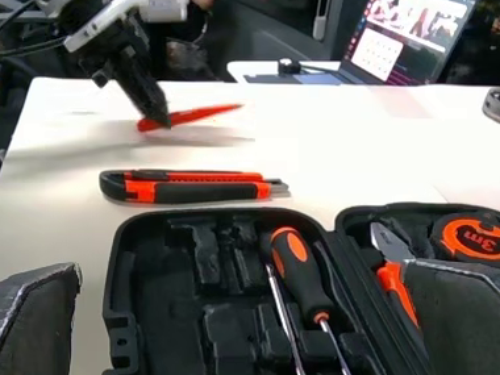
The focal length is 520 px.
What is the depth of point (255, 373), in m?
0.252
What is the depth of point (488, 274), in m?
0.075
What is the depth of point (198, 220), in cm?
35.1
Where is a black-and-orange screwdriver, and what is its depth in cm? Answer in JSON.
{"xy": [296, 266], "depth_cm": 31.3}
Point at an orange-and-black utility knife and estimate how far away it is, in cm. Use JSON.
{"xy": [136, 187], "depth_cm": 40.2}
